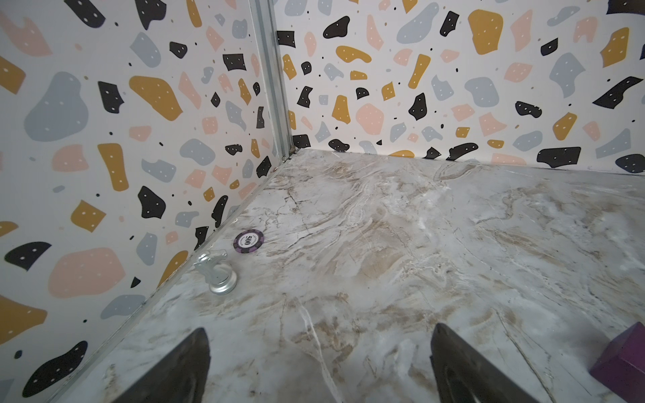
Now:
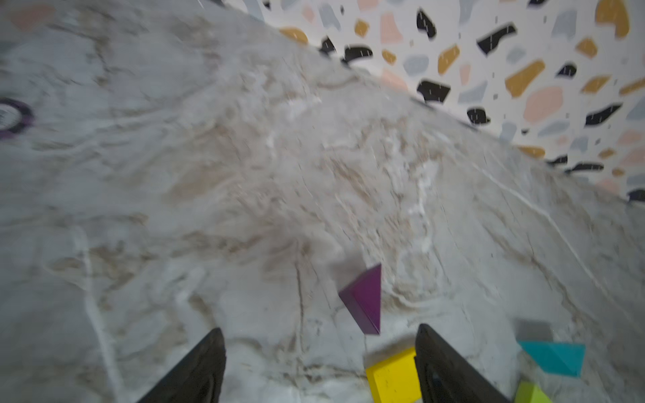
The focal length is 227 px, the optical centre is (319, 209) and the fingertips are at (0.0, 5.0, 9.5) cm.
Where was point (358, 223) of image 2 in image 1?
[559, 286]
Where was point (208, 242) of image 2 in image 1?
[405, 315]
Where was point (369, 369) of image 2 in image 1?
out of view
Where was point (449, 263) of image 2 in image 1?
out of view
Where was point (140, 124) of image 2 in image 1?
[323, 230]
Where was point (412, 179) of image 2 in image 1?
[597, 234]
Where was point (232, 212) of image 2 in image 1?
[415, 286]
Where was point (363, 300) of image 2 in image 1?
out of view
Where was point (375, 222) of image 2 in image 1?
[580, 283]
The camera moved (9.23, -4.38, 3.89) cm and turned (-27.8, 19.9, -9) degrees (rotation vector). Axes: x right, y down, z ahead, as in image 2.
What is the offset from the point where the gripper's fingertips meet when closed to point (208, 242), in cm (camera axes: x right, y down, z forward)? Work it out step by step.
Match in image 1: (405, 315)
Lens distortion: small
With the camera's turn undone = (405, 315) rotated by (27.8, -19.9, 9) degrees = (311, 200)
Shift in x = 311 - 208 = 103 px
Pixels from centre = 311 - 319 = -8 px
Depth = (focal length * move right - pixels from centre * move ahead) / shift = (227 * 9.23 - (-8) * 3.89) / 103 = (2095.21 - (-31.12)) / 103 = 2126.33 / 103 = 20.6 cm
Right of the camera = (x - centre x) * depth / focal length = (208 - 319) * 20.6 / 227 = -10.1 cm
Down from the camera = (y - centre y) * depth / focal length = (242 - 209) * 20.6 / 227 = 3.0 cm
From the fingertips = (right, down, depth) - fingertips = (-10.1, 3.0, 20.6) - (0.0, 5.0, 9.5) = (-10.1, -2.0, 11.1) cm
Between the fingers? no
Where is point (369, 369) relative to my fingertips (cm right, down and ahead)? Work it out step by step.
Match in image 1: out of view, so can't triangulate
Estimated depth: about 19.6 cm
Right of the camera: about 4.3 cm
Down from the camera: about 12.9 cm
From the fingertips = (right, down, depth) - fingertips = (4.3, 12.9, 19.6) - (0.0, 5.0, 9.5) = (4.3, 7.9, 10.1) cm
Between the fingers? no
